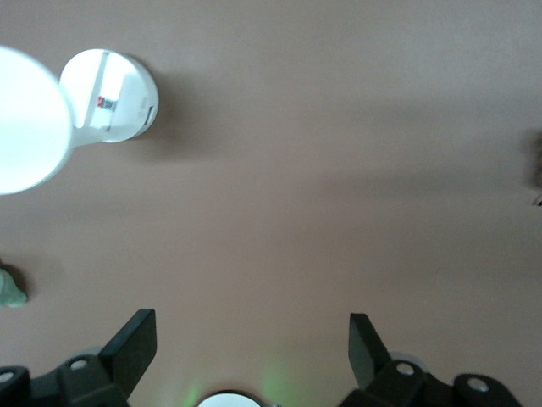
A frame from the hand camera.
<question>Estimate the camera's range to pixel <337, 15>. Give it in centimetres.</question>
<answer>Maybe 42.6 cm.</answer>
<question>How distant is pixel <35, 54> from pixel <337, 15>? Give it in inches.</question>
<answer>About 16.1 in.</answer>
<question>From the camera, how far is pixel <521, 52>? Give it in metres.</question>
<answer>I'd estimate 0.439 m.</answer>
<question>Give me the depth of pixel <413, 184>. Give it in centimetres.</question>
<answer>Depth: 50.3 cm.</answer>
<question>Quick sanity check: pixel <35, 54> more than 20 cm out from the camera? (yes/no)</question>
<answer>Yes</answer>
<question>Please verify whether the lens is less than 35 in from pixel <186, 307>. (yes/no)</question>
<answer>Yes</answer>
